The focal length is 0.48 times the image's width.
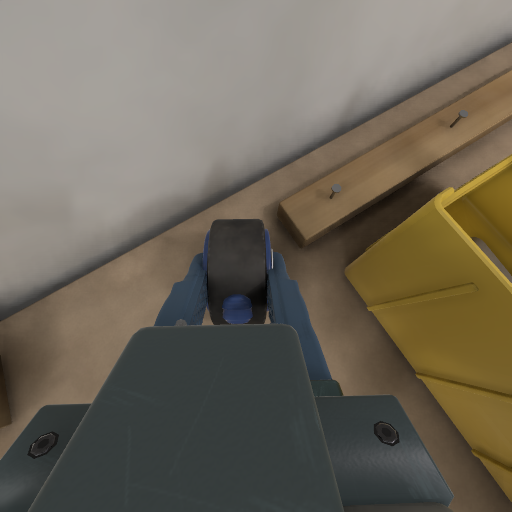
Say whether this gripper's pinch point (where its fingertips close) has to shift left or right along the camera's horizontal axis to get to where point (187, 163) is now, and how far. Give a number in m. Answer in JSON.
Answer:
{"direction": "left", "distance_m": 0.039}

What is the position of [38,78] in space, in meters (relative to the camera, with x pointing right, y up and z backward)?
(-0.086, 0.070, -0.103)

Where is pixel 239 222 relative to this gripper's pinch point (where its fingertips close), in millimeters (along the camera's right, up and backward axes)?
(1, 25, 15)

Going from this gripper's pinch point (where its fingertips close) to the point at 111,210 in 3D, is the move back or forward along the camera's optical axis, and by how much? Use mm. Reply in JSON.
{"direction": "forward", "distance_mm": 21}

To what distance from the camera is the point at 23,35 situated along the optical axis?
0.091 meters

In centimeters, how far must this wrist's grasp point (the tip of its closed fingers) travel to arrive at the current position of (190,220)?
9.3

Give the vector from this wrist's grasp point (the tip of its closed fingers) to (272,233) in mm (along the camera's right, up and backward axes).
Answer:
(26, 26, -67)

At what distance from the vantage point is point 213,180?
0.228 meters

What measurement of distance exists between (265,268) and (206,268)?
0.032 meters

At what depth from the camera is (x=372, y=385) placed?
201mm

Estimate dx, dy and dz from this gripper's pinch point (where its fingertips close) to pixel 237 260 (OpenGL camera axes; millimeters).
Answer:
(1, 3, 31)

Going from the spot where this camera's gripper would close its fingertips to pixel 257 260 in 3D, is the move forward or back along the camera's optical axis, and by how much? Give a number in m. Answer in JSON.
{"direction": "back", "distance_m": 0.031}

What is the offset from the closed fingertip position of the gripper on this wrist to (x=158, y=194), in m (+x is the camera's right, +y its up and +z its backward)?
(-0.065, 0.053, -0.035)

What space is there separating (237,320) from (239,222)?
56 mm

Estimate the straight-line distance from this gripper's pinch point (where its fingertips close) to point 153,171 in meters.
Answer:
0.088

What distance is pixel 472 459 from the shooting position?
188 mm

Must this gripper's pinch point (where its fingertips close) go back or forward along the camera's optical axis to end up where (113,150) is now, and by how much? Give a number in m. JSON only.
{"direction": "back", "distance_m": 0.020}

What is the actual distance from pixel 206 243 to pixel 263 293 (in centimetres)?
4.3

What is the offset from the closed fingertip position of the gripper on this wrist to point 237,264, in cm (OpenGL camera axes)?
(0.1, 0.1, 3.1)

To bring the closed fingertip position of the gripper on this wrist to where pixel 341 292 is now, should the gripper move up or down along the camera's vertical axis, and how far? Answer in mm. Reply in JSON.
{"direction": "down", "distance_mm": 26}
